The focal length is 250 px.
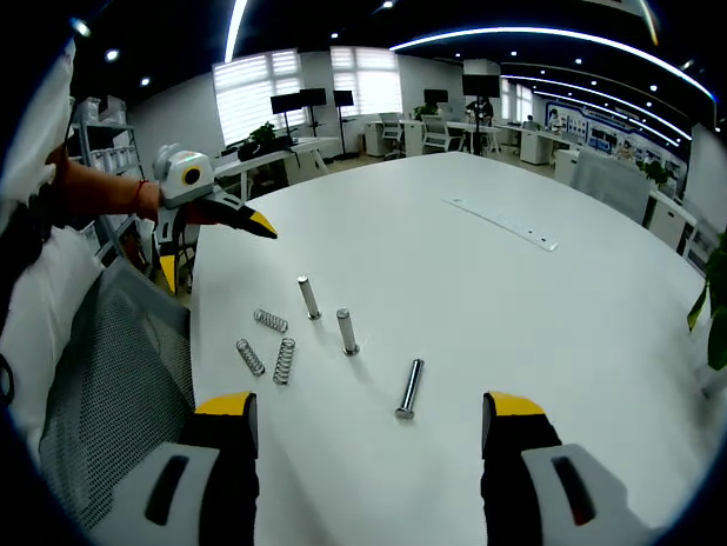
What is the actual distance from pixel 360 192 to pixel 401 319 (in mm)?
469

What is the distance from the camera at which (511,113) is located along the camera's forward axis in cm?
504.9

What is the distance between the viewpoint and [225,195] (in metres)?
0.32

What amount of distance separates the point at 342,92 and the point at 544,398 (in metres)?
5.18

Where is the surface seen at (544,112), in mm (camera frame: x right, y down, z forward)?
(5514, -5065, 4906)

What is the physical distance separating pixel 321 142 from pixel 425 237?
2.08 metres

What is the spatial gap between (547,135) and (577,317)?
5.46 meters

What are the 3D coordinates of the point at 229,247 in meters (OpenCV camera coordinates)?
(-0.296, -0.058, 0.493)

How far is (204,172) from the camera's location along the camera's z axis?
0.862ft

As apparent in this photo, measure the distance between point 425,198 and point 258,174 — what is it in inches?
146.89

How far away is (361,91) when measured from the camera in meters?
4.08

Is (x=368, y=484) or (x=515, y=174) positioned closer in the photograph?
(x=368, y=484)

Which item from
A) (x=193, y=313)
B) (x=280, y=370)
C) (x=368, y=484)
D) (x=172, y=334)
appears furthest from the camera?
(x=193, y=313)

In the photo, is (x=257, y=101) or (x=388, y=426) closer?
(x=388, y=426)

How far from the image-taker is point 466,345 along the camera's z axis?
0.24m

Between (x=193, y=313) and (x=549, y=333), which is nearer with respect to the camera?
(x=549, y=333)

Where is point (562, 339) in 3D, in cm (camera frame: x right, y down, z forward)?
(23.9, 7.8, 21.9)

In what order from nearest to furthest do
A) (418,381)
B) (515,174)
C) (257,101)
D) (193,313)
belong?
(418,381)
(193,313)
(515,174)
(257,101)

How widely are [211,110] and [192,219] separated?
176.00 inches

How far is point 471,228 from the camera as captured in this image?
44.4 centimetres

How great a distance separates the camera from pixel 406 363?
9.33 inches

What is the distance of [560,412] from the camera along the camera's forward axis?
15.4 centimetres

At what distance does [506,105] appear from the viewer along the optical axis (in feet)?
16.10
